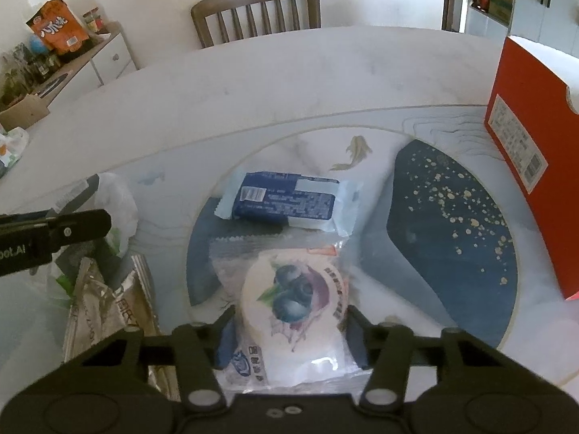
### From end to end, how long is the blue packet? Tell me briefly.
I'd put the blue packet at 0.101 m.

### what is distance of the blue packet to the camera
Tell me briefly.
It's roughly 0.209 m from the lens.

